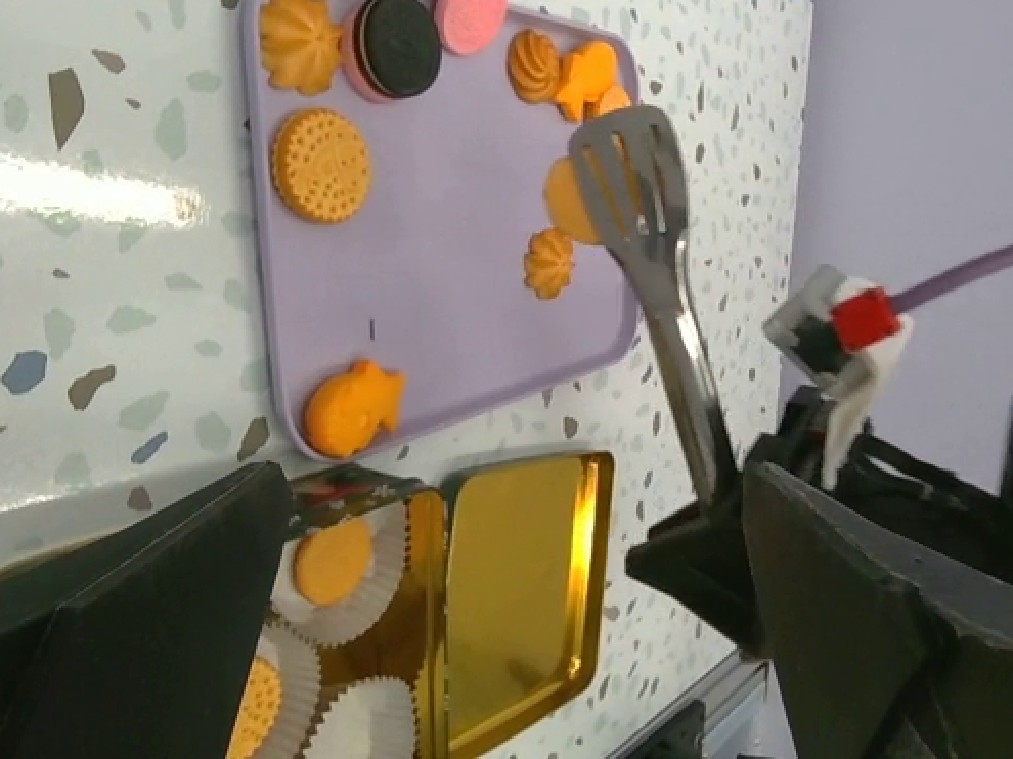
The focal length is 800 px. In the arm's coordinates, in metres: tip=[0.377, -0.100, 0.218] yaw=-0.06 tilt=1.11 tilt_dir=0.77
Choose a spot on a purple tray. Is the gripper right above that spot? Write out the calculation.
Purple tray: pixel (441, 297)
Going straight down, the gripper lands at: (34, 373)
Offset right in the image: about 0.196 m
Offset up in the image: about 0.017 m
Image right, in the arm's axes = (cos(yaw), sin(yaw)) = (cos(-0.06), sin(-0.06)) = (0.998, -0.060)
Image up, in the arm's axes = (-sin(yaw), cos(yaw)) = (0.060, 0.998)
Move = offset right * image right + offset up * image up = 0.196 * (0.998, -0.060) + 0.017 * (0.060, 0.998) = (0.197, 0.005) m
Goal = tip + move = (0.377, -0.100) + (0.197, 0.005) = (0.574, -0.095) m
Distance to move = sqrt(0.197^2 + 0.005^2) = 0.197 m
Lined up (within 0.02 m)? 0.197 >= 0.02, so no
